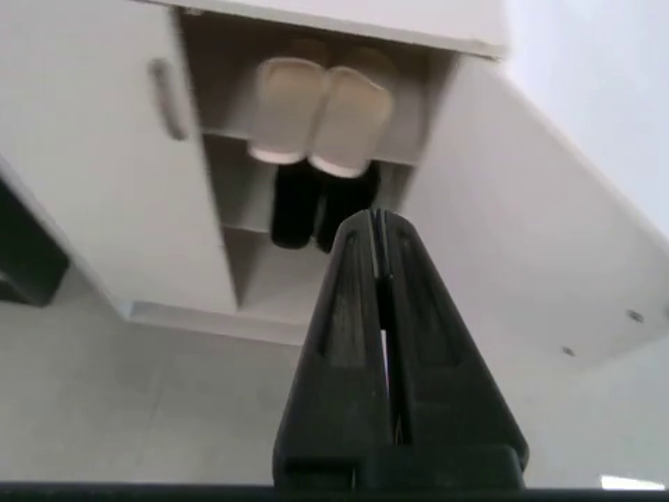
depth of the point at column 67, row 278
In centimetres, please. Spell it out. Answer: one hundred three centimetres
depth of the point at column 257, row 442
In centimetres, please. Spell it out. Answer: eighty-eight centimetres
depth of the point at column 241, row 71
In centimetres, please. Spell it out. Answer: sixty centimetres
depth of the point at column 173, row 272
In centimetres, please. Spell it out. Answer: eighty-five centimetres
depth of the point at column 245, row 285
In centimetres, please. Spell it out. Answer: ninety-nine centimetres
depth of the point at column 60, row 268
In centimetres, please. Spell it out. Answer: one hundred five centimetres
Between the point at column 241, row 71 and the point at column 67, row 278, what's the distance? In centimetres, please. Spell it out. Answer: seventy-one centimetres
